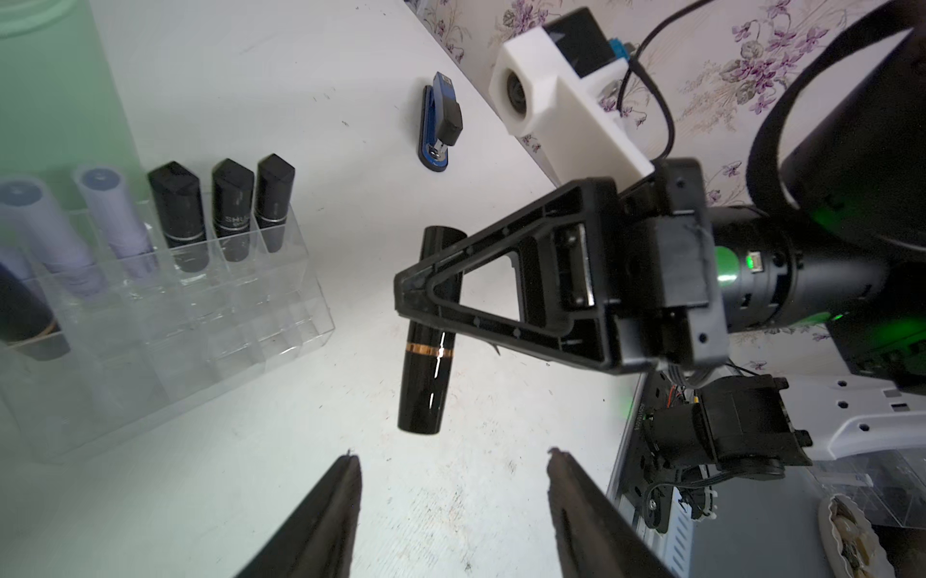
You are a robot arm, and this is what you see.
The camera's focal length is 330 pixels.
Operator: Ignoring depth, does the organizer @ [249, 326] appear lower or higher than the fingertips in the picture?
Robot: higher
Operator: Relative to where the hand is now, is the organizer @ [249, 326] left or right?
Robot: left
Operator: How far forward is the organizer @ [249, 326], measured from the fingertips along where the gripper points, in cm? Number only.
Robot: 13.8
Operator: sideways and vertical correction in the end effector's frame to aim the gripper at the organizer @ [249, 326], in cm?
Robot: 15.3 to the left, then 4.5 down
